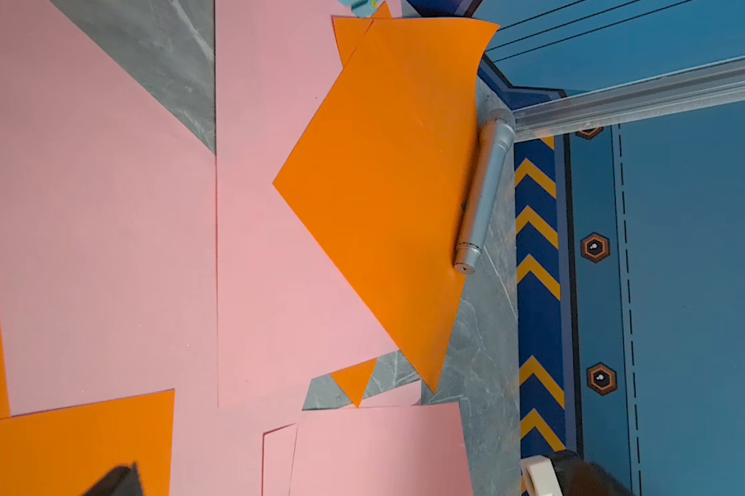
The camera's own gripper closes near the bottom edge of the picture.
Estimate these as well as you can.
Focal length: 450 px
hmm, the orange paper at (x=375, y=174)... left of my hand or right? right
The orange paper at (x=375, y=174): how far in front of the fingers, along the direction the hand points (metres)? roughly 0.331 meters
